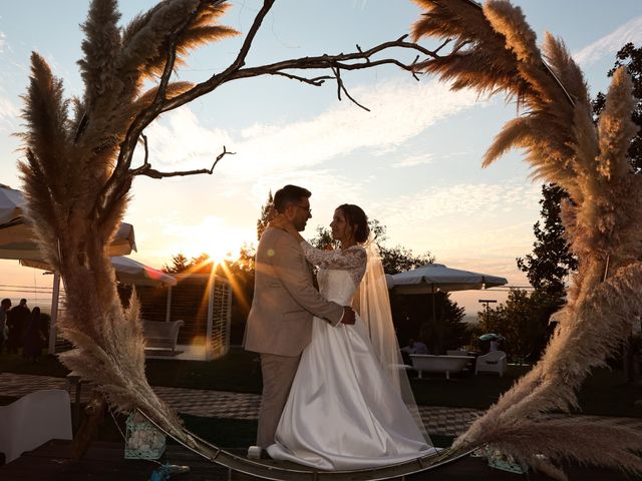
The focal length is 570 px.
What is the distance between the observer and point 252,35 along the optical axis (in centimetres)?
346

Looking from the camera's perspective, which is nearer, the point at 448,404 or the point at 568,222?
the point at 568,222

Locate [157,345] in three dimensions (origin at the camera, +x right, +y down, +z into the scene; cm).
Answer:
(-470, 302, 1633)

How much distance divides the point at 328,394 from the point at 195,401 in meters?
5.50

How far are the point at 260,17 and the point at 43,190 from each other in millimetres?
1621

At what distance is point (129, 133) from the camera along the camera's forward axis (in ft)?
10.8

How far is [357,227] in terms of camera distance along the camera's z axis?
188 inches

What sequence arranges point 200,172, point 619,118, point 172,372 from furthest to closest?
point 172,372, point 200,172, point 619,118

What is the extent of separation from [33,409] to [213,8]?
2.95 meters

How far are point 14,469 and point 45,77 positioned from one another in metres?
2.35

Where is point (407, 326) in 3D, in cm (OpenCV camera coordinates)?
(306, 303, 2000)

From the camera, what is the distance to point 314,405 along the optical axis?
160 inches

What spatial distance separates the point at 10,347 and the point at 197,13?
624 inches

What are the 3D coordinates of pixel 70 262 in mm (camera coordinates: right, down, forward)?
(-1349, 116, 3055)

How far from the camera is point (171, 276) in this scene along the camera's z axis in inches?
686

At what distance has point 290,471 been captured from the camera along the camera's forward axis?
3289 mm

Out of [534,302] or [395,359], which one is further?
[534,302]

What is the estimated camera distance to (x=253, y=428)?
6898mm

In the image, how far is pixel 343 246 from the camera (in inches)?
189

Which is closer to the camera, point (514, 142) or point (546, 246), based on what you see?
point (514, 142)

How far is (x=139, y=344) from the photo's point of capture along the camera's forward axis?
3.35m

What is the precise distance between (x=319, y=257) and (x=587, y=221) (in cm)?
200

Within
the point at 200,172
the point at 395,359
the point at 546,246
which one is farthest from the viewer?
the point at 546,246
